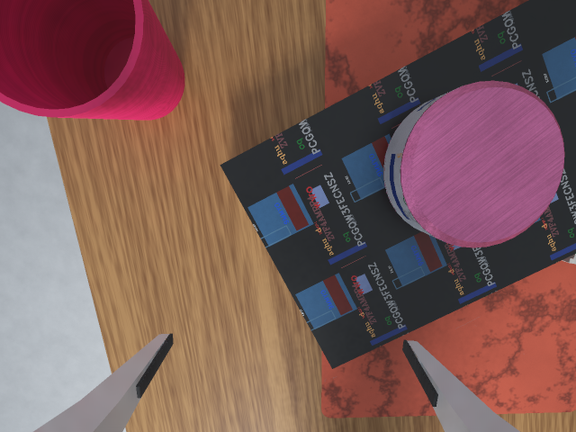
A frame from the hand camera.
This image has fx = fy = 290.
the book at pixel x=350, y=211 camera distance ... 7 inches
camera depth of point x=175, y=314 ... 9 inches
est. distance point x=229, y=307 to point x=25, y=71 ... 7 inches
